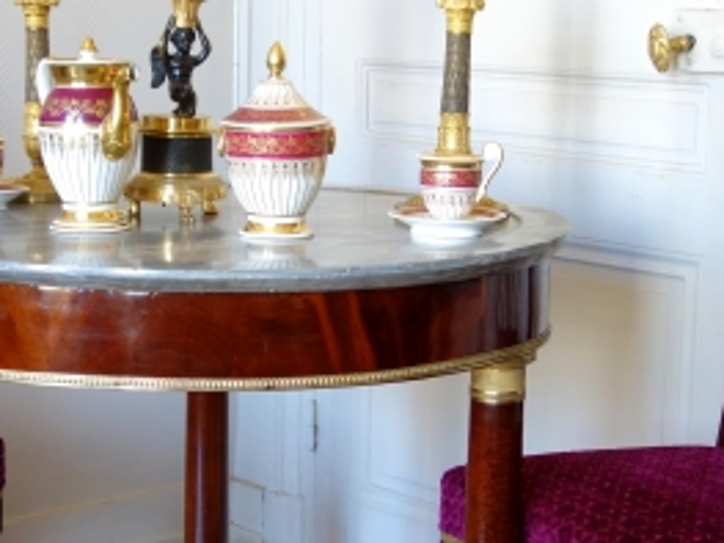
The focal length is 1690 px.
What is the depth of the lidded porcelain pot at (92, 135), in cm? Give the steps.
Edges: (88, 37), (96, 230)
True span ≈ 21.7 cm
Apparent span = √((96 − 88)² + (230 − 37)²) = 193 px
Depth = focal length × true span / apparent span = 1690 × 21.7 / 193 = 190.0 cm
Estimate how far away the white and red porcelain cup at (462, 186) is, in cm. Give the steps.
Edges: (421, 164), (502, 164)
True span ≈ 9.4 cm
Apparent span = 502 − 421 = 81 px
Depth = focal length × true span / apparent span = 1690 × 9.4 / 81 = 196.1 cm
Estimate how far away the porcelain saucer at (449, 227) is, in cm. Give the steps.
Edges: (390, 212), (509, 216)
True span ≈ 13.7 cm
Apparent span = √((509 − 390)² + (216 − 212)²) = 119 px
Depth = focal length × true span / apparent span = 1690 × 13.7 / 119 = 194.6 cm
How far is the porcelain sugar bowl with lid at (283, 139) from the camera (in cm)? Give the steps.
Edges: (276, 41), (295, 238)
True span ≈ 21.8 cm
Apparent span = √((295 − 276)² + (238 − 41)²) = 198 px
Depth = focal length × true span / apparent span = 1690 × 21.8 / 198 = 186.1 cm
